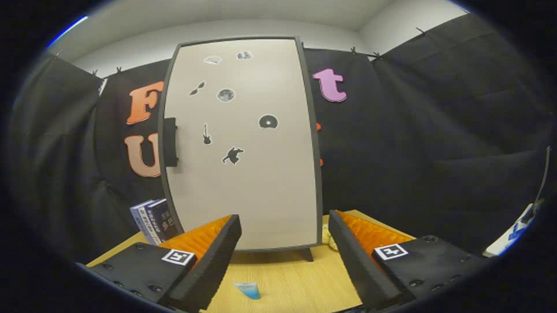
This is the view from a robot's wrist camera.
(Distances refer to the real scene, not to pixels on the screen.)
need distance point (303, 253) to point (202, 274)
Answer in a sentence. The real-world distance between point (303, 253) and point (202, 274) is approximately 614 mm.
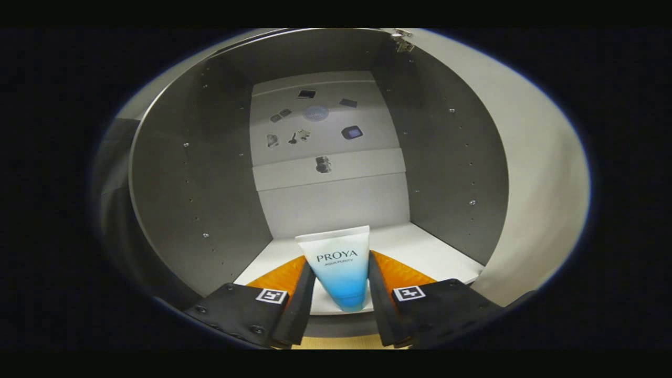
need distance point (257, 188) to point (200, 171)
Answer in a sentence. The real-world distance between point (257, 188) and point (200, 171) is approximately 226 mm.
